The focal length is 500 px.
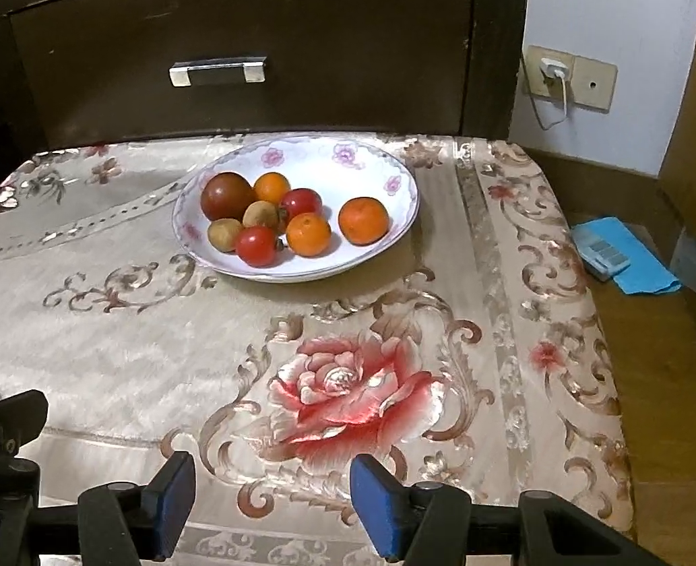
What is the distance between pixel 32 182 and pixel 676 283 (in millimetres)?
983

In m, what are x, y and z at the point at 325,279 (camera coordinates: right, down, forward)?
(-0.016, -0.003, 0.341)

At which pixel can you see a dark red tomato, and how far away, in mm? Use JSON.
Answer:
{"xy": [227, 194], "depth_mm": 348}

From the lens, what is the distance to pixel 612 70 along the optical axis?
73.2 centimetres

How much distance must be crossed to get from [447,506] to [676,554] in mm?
598

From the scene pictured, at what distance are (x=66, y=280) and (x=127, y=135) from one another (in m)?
0.204

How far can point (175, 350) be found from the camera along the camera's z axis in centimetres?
29.9

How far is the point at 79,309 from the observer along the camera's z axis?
32.4 centimetres

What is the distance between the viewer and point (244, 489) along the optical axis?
9.13 inches

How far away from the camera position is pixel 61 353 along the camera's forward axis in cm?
29.4

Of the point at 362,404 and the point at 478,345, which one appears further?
the point at 478,345

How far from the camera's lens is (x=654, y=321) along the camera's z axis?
709mm

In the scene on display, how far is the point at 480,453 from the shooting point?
24.4 cm

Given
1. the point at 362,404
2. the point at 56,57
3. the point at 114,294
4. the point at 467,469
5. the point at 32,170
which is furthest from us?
the point at 32,170

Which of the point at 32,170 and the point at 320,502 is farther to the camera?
the point at 32,170

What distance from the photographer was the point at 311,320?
0.315 meters

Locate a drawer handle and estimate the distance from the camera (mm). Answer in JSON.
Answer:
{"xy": [218, 69], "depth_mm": 411}

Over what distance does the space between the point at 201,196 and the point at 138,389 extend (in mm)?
151

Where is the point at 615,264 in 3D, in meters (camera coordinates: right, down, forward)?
(0.468, -0.044, 0.784)

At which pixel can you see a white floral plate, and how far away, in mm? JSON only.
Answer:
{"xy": [378, 171], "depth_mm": 396}
